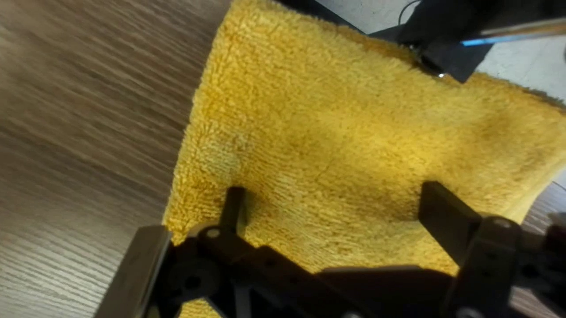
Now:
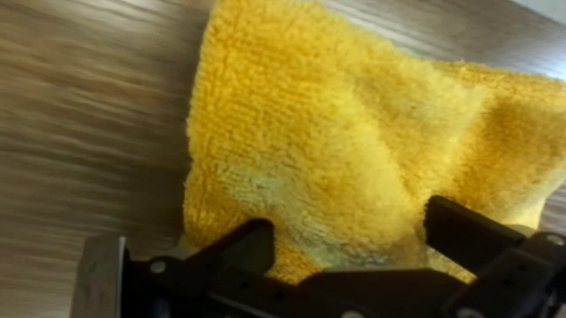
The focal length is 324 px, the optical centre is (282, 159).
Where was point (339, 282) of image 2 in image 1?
on the gripper
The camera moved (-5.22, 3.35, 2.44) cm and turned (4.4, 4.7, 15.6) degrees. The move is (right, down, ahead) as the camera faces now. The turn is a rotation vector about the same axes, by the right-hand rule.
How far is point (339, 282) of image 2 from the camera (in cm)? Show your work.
Match in image 1: it moves with the camera, so can't triangulate
Depth ≈ 8.7 cm
